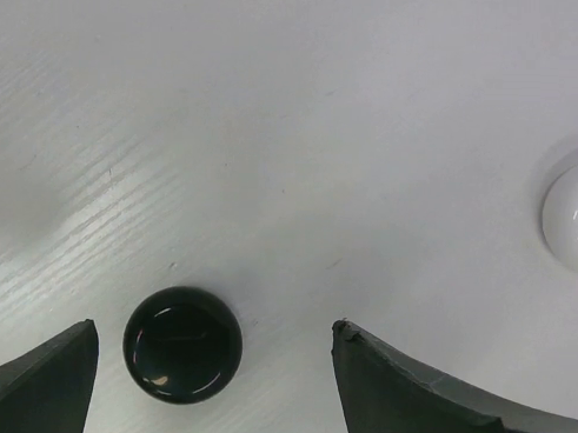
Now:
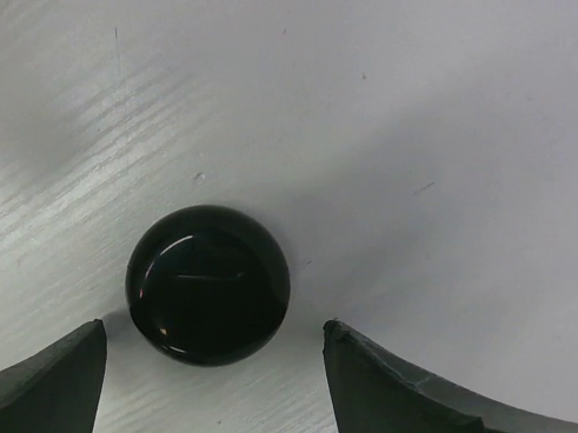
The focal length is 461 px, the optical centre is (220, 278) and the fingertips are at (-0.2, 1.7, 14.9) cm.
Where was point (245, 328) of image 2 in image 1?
[211, 373]
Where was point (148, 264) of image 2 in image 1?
[139, 330]
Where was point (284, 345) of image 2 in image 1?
[243, 386]
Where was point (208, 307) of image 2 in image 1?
[184, 359]
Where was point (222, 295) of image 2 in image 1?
[193, 349]
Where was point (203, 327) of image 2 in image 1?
[180, 374]
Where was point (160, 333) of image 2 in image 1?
[149, 382]
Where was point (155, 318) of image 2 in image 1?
[145, 371]
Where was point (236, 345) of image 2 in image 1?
[207, 385]
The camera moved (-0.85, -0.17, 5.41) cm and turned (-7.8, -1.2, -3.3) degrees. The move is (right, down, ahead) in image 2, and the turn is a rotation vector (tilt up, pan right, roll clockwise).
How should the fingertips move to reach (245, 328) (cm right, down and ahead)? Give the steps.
In image 1: (211, 373)
Lens distortion: small
Corrected for the turn = (211, 373) rotated by (7.8, 1.2, 3.3) degrees = (217, 309)
Parallax in x = 217 - 245 = -28 px
Pixels from centre = 217 - 220 = -3 px
Depth = (focal length * move right - pixels from centre * move ahead) / parallax = (461 * (-0.85) - (-3) * 5.41) / (-28) = (-391.85 - (-16.23)) / (-28) = -375.62 / (-28) = 13.4 cm
Right of the camera = (x - centre x) * depth / focal length = (245 - 220) * 13.4 / 461 = 0.7 cm
Down from the camera = (y - centre y) * depth / focal length = (328 - 278) * 13.4 / 461 = 1.5 cm
From the fingertips = (right, down, depth) - fingertips = (0.7, 1.5, 13.4) - (-0.2, 1.7, 14.9) = (0.9, -0.2, -1.5) cm
Between the fingers? maybe
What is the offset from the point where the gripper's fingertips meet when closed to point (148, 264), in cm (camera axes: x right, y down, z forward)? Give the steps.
In image 1: (139, 330)
Lens distortion: small
Corrected for the turn = (139, 330) rotated by (7.8, 1.2, 3.3) degrees = (148, 263)
Parallax in y = 263 - 264 = -1 px, too small to triangulate
Estimated depth: about 13.3 cm
Right of the camera = (x - centre x) * depth / focal length = (148 - 220) * 13.3 / 461 = -2.1 cm
Down from the camera = (y - centre y) * depth / focal length = (264 - 278) * 13.3 / 461 = -0.4 cm
From the fingertips = (right, down, depth) - fingertips = (-2.1, -0.4, 13.3) - (-0.2, 1.7, 14.9) = (-1.9, -2.1, -1.6) cm
Between the fingers? no
